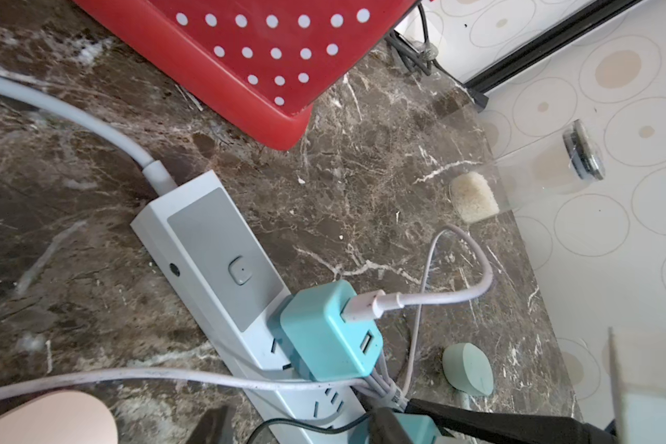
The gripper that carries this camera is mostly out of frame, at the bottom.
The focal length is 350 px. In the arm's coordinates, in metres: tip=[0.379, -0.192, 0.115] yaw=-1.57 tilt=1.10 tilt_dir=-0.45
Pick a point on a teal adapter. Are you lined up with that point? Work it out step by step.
Teal adapter: at (334, 350)
Where the gripper would land if lowered vertically: (156, 421)
Gap right in the picture ≈ 0.056 m
Gap up in the picture ≈ 0.029 m
Picture right, in the arm's axes = (cos(yaw), sin(yaw)) = (cos(-1.57), sin(-1.57)) = (0.001, -1.000)
Picture up, in the arm's axes = (-sin(yaw), cos(yaw)) = (1.000, 0.001)
Move = gap right × picture right + gap up × picture up = 0.056 × (0.001, -1.000) + 0.029 × (1.000, 0.001) = (0.029, -0.056) m
Target = tip + move = (0.379, -0.192) + (0.029, -0.056) = (0.408, -0.248) m
Length of the move = √(0.029² + (-0.056)²) = 0.063 m
Lined up (within 0.02 m)? 0.063 ≥ 0.02, so no
